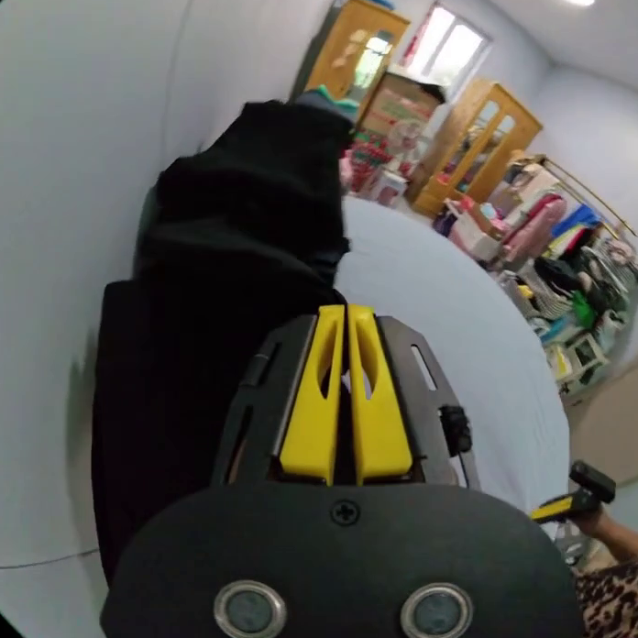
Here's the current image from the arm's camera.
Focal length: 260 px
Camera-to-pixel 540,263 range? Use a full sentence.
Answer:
The estimated depth of pixel 540,263 from the camera is 1.60 metres.
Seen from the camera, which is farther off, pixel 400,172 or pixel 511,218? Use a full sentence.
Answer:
Between pixel 511,218 and pixel 400,172, the one that lies farther from the camera is pixel 400,172.
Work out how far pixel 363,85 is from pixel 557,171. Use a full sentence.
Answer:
The estimated distance from pixel 557,171 to pixel 363,85 is 2.64 metres.
